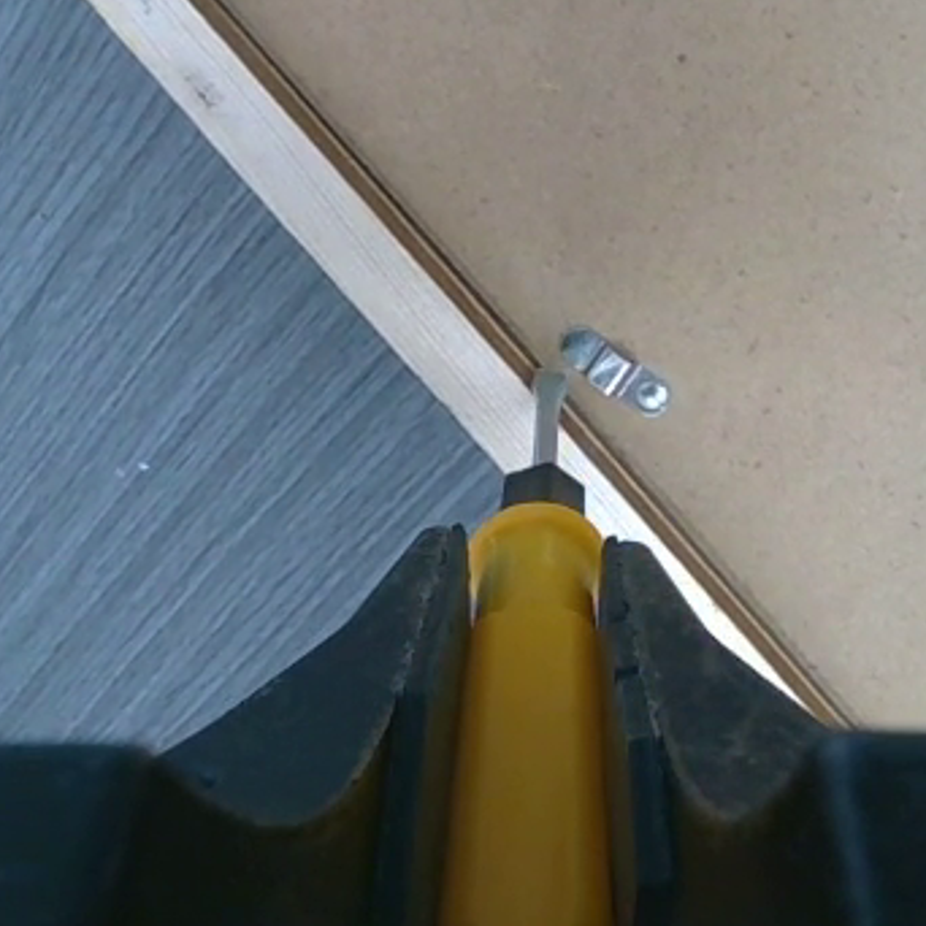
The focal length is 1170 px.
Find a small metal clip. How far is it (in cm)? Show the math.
Location: (599, 361)
Endpoints: (564, 338), (665, 407)
Size in pixels = sqrt((665 - 564)**2 + (407 - 338)**2) = 122 px
Real size ~ 2.3 cm
Depth = focal length * real size / size in pixels = 1170 * 2.3 / 122 = 22.1 cm
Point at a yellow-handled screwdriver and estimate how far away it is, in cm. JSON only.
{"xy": [526, 848], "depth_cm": 9.1}
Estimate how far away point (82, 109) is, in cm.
23.4
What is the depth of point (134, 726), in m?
0.28
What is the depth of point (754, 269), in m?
0.21
